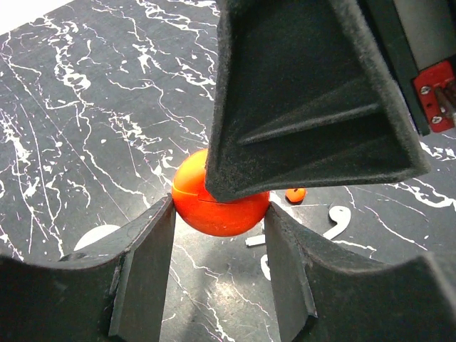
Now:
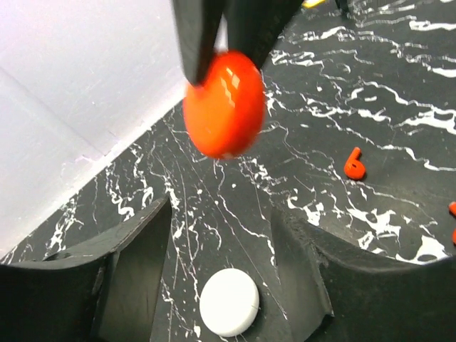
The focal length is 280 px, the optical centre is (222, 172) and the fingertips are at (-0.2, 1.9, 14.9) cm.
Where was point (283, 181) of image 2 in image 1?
[158, 141]
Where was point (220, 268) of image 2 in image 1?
[91, 227]
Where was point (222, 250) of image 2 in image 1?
[92, 208]
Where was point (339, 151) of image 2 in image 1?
[210, 119]
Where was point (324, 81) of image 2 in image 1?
[199, 51]
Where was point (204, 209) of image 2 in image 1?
[66, 165]
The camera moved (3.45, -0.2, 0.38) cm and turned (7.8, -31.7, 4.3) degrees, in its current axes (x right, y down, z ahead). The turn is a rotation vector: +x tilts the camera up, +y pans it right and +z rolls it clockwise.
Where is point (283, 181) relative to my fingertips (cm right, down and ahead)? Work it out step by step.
Same point in image 1: (158, 141)
Lens distortion: small
With the camera's turn undone = (158, 141) rotated by (-7.8, 31.7, -4.3) degrees = (317, 179)
Shift in x = 317 − 283 = 34 px
Pixels from centre = 317 − 222 = 95 px
Depth = (focal length × move right − pixels from centre × move ahead) / shift = (280 × 3.45 − 95 × 0.38) / 34 = (966 − 36.1) / 34 = 929.9 / 34 = 27.3 cm
Right of the camera = (x − centre x) × depth / focal length = (283 − 222) × 27.3 / 280 = 5.9 cm
Down from the camera = (y − centre y) × depth / focal length = (181 − 172) × 27.3 / 280 = 0.9 cm
From the fingertips = (right, down, depth) − fingertips = (5.9, 0.9, 27.3) − (-0.2, 1.9, 14.9) = (6.1, -1.0, 12.4) cm
Between the fingers? no
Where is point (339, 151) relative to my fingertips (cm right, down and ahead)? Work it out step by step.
Same point in image 1: (210, 119)
Lens distortion: small
With the camera's turn undone = (210, 119) rotated by (-7.8, 31.7, -4.3) degrees = (374, 149)
Shift in x = 374 − 339 = 35 px
Pixels from centre = 374 − 222 = 152 px
Depth = (focal length × move right − pixels from centre × move ahead) / shift = (280 × 3.45 − 152 × 0.38) / 35 = (966 − 57.76) / 35 = 908.24 / 35 = 25.9 cm
Right of the camera = (x − centre x) × depth / focal length = (339 − 222) × 25.9 / 280 = 10.8 cm
Down from the camera = (y − centre y) × depth / focal length = (151 − 172) × 25.9 / 280 = -1.9 cm
From the fingertips = (right, down, depth) − fingertips = (10.8, -1.9, 25.9) − (-0.2, 1.9, 14.9) = (11.0, -3.8, 11.0) cm
Between the fingers? no
